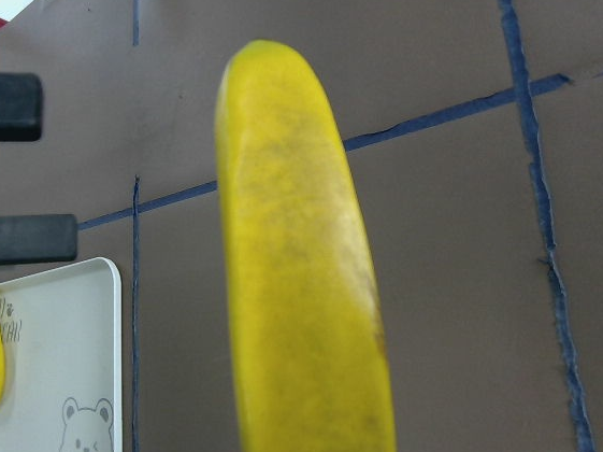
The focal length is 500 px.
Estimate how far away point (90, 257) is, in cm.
60.3
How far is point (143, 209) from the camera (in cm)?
55.4
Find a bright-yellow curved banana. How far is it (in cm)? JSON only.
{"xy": [312, 376], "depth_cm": 10.9}
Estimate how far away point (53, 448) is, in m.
0.595
